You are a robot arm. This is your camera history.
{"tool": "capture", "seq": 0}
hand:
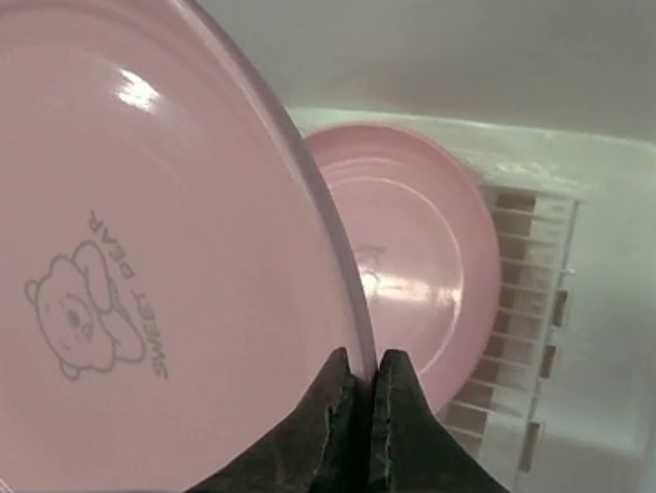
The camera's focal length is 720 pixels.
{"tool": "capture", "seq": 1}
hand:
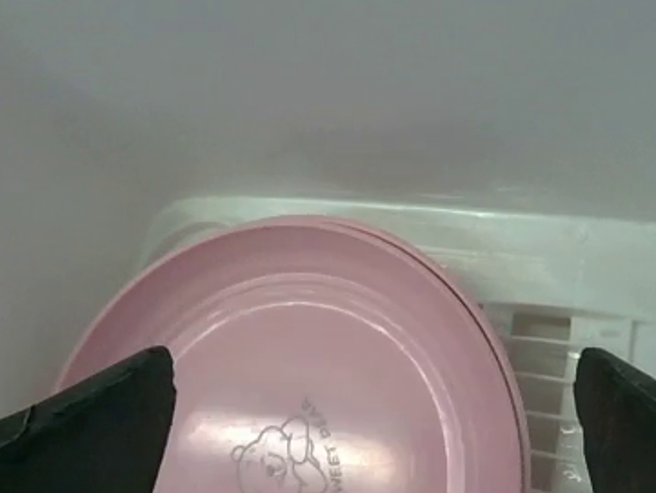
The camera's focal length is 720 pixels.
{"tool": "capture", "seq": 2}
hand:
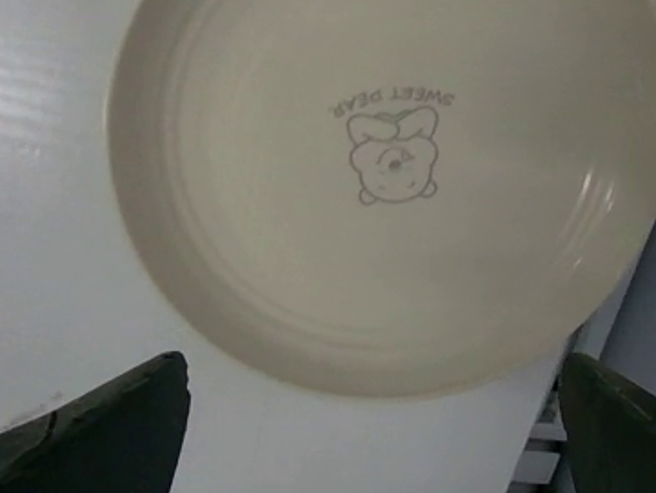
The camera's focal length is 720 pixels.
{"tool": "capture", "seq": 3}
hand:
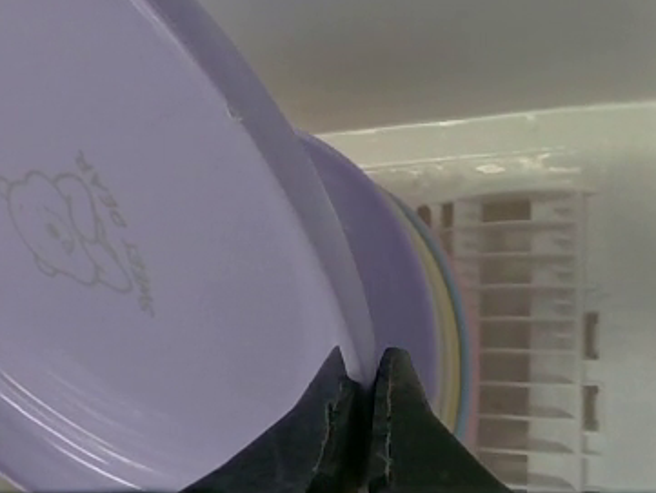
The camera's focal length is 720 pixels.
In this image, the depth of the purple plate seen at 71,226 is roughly 17 centimeters.
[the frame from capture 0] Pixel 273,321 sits 16 centimeters from the camera.
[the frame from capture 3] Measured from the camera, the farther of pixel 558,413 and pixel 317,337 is pixel 558,413.
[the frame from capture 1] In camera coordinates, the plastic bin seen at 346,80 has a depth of 25 centimeters.
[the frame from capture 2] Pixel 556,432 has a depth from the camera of 35 centimeters.
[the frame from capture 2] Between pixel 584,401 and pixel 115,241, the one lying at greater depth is pixel 115,241.
